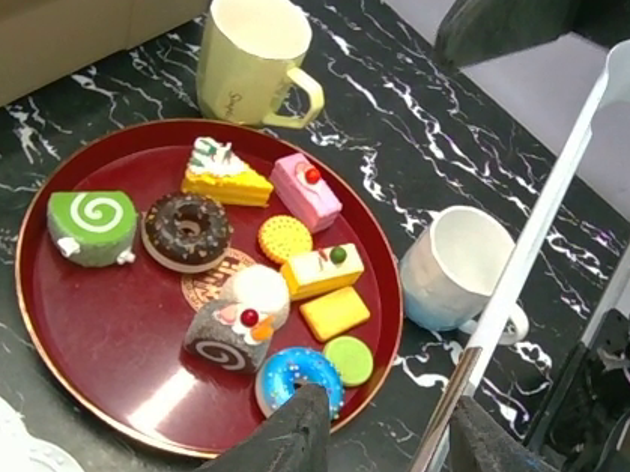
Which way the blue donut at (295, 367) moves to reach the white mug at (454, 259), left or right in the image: right.
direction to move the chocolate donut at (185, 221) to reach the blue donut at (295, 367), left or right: right
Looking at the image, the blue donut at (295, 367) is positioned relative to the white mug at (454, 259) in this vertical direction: down.
